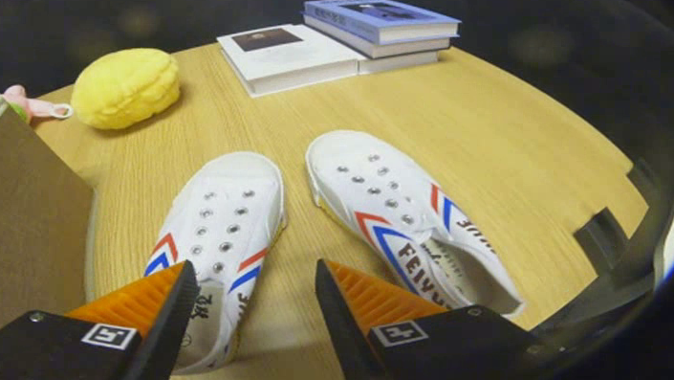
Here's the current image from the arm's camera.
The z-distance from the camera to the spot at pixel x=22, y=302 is 10.0 centimeters.
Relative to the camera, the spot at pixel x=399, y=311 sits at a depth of 10.3 centimeters.
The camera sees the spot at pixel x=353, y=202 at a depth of 21.9 centimeters.
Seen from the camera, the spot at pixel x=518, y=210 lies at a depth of 26.4 centimeters.
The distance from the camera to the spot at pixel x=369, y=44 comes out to 40.9 centimeters.
